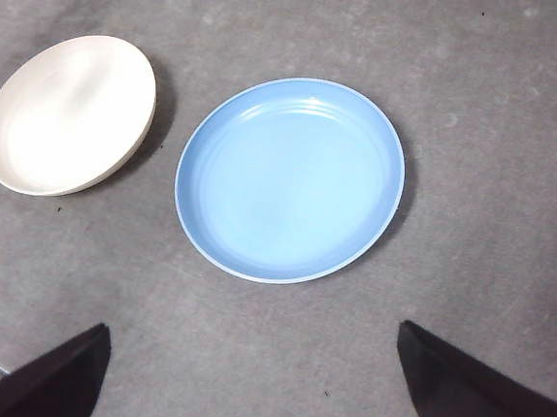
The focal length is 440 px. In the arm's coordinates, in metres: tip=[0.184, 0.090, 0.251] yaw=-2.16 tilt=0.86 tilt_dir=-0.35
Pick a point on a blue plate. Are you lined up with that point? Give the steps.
Blue plate: at (290, 178)
Where the gripper would land if lowered vertically: (335, 405)
Gap right in the image ~ -0.025 m
Gap up in the image ~ 0.192 m
Image right, in the arm's axes = (cos(yaw), sin(yaw)) = (cos(-2.16), sin(-2.16)) = (-0.556, -0.831)
Image up, in the arm's axes = (-sin(yaw), cos(yaw)) = (0.831, -0.556)
Move = gap right * image right + gap up * image up = -0.025 * (-0.556, -0.831) + 0.192 * (0.831, -0.556) = (0.173, -0.086) m
New position = tip + move = (0.184, 0.090) + (0.173, -0.086) = (0.357, 0.004) m
Length of the move = sqrt(0.173**2 + (-0.086)**2) = 0.193 m
Lined up (within 0.02 m)? 0.193 >= 0.02, so no
